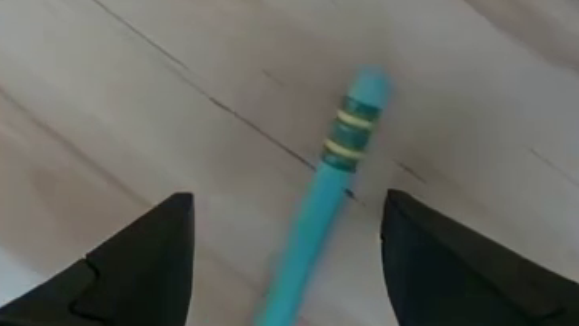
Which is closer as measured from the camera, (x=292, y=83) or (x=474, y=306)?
(x=474, y=306)

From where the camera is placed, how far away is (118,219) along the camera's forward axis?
0.381 ft

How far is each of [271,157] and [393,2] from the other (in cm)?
3.9

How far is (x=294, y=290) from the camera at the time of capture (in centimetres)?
11.6

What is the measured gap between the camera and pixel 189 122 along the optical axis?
10.9 cm

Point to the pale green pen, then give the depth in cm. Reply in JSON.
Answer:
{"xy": [322, 197], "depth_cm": 11.0}

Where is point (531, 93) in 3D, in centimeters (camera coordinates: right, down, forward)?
(4.6, -1.3, 10.3)

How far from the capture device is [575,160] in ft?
0.35

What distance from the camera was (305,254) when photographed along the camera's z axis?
11.4 centimetres

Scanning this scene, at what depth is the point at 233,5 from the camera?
10.1 cm

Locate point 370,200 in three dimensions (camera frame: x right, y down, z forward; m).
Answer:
(0.016, 0.008, 0.111)

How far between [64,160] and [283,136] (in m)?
0.05

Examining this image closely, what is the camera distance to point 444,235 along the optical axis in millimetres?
87

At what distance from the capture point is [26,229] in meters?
0.12

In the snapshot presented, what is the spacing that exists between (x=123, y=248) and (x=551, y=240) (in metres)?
0.08

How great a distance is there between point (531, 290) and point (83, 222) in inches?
3.60

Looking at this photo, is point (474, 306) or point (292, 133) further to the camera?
point (292, 133)
